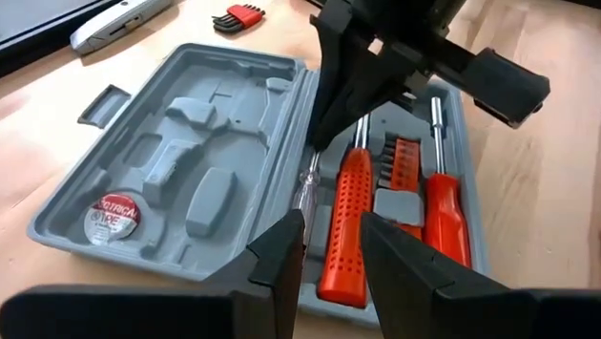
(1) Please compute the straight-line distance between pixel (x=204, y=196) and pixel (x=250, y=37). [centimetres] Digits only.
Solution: 21.3
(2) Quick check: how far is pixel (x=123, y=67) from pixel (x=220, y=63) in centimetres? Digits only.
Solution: 9.7
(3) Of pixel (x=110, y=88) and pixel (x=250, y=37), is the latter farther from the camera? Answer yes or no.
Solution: Yes
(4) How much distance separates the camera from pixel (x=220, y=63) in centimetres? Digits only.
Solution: 29.3
